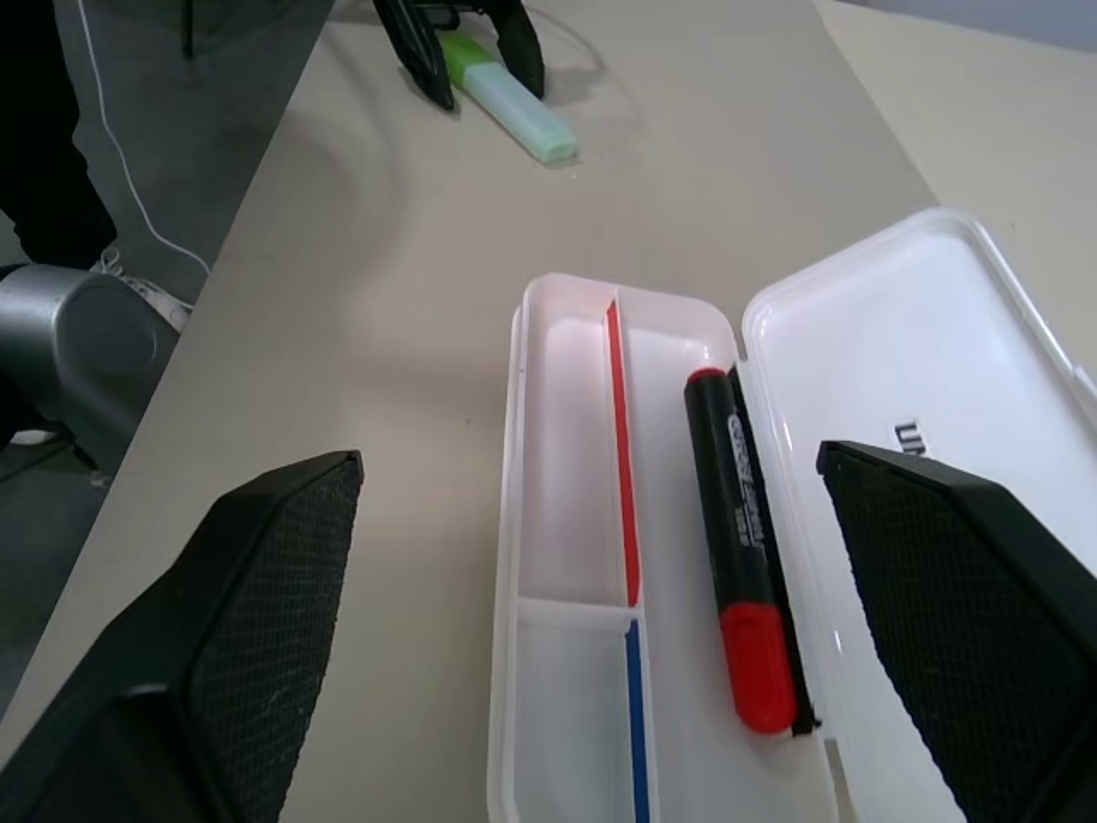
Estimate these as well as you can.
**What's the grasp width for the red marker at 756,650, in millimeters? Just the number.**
18

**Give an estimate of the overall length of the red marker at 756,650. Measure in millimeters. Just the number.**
129

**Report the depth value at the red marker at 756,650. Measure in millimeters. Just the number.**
205

